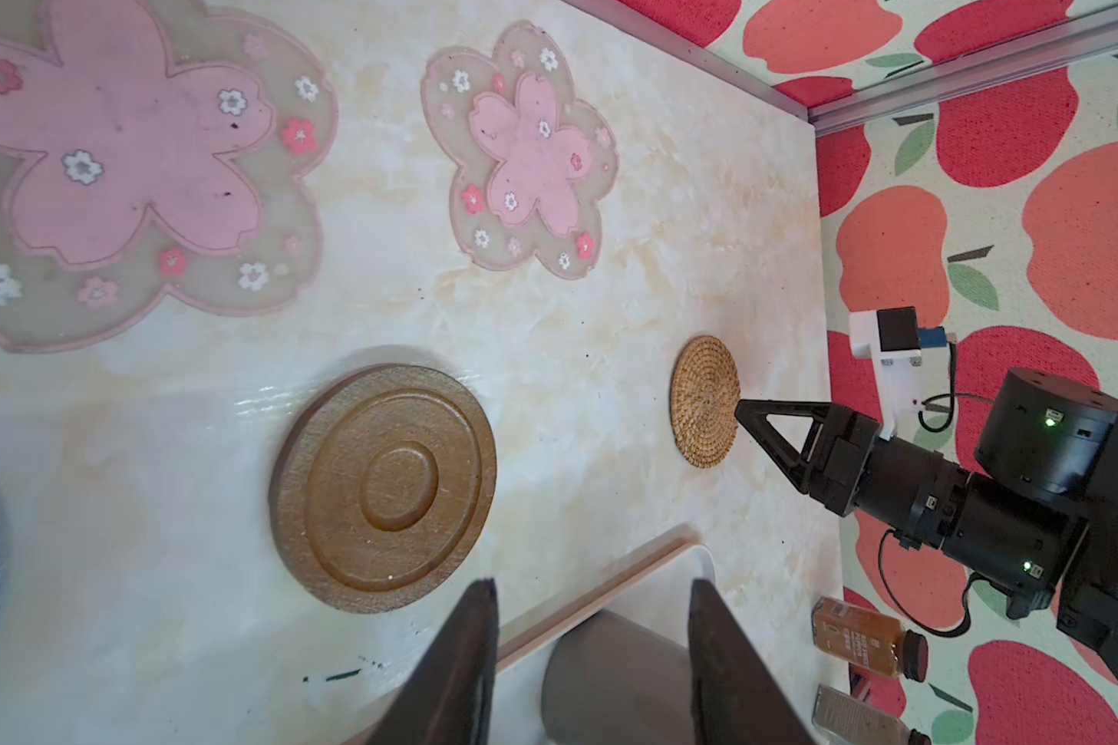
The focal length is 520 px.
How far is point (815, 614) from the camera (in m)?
0.592
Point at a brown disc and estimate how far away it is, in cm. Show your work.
Pixel: (384, 466)
Edge pixels: (283, 446), (481, 528)
Size in pixels = sqrt((481 - 283)**2 + (528 - 446)**2) = 214 px
Real size ~ 11.0 cm
Distance from the camera = focal length * real size / size in pixels = 520 * 11.0 / 214 = 26.7 cm
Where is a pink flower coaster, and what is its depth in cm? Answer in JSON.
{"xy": [528, 140], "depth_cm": 33.2}
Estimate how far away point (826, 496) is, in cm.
36.3
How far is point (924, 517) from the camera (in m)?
0.340
